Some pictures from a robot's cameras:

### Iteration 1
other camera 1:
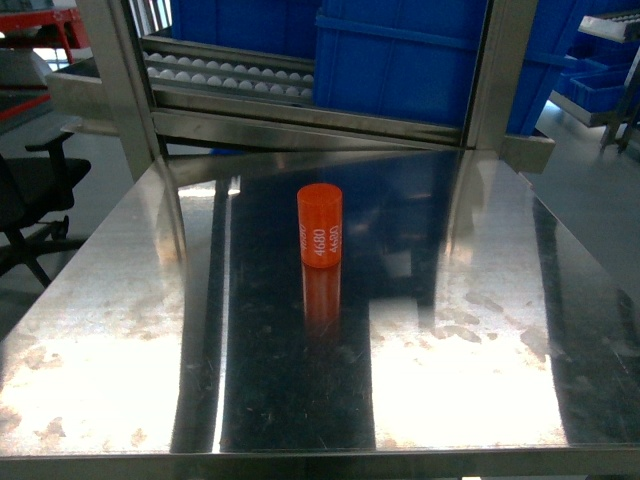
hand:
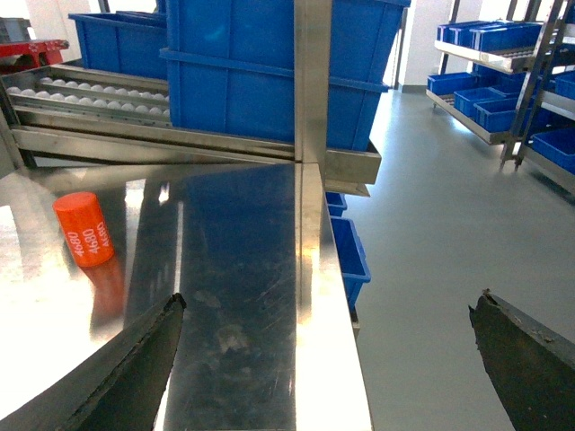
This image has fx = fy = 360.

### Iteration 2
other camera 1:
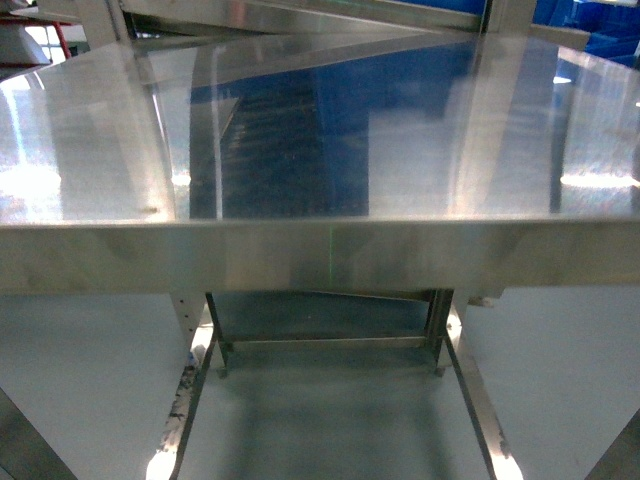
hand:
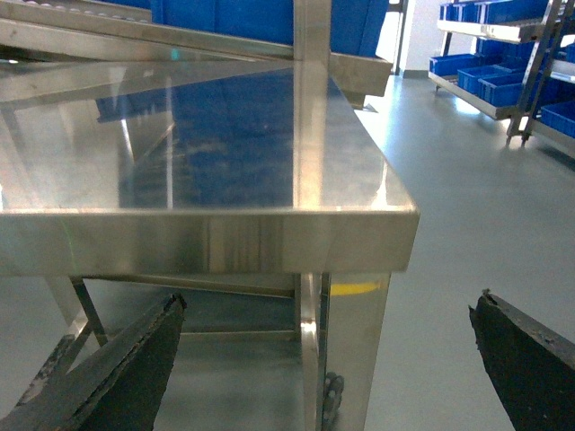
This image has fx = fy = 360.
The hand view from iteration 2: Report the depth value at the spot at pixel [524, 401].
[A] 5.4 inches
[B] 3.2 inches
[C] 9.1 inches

[B]

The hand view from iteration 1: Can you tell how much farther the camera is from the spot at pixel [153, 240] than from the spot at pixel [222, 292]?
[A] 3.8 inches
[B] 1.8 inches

[A]

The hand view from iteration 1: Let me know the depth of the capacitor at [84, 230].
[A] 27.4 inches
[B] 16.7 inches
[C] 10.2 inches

[B]

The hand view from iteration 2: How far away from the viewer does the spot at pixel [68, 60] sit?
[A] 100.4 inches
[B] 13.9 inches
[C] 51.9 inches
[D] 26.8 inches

[D]

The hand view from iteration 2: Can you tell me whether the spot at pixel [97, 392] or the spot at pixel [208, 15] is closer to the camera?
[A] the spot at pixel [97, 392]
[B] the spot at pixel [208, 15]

[A]

